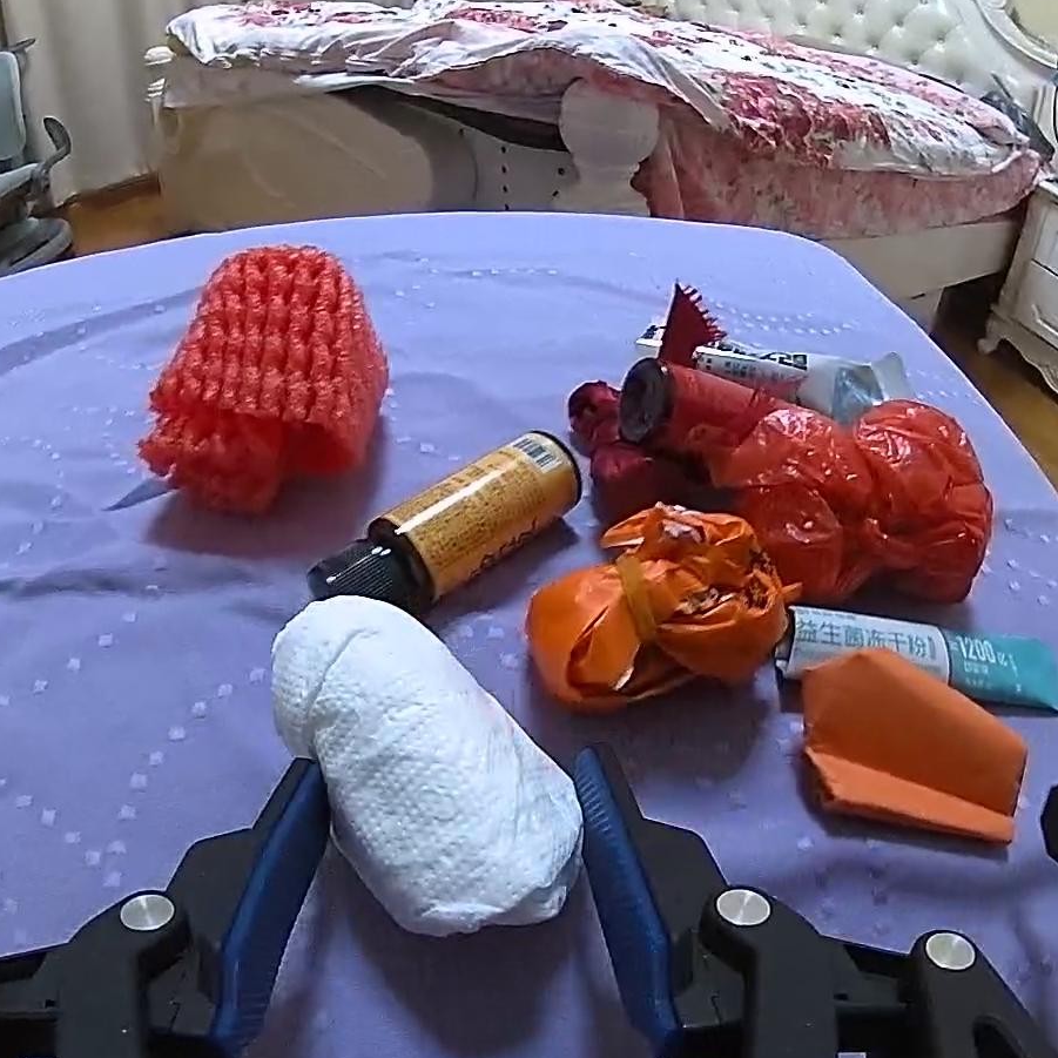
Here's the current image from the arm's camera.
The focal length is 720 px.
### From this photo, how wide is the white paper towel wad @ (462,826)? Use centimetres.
3.4cm

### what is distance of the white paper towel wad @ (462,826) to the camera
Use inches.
3.9in

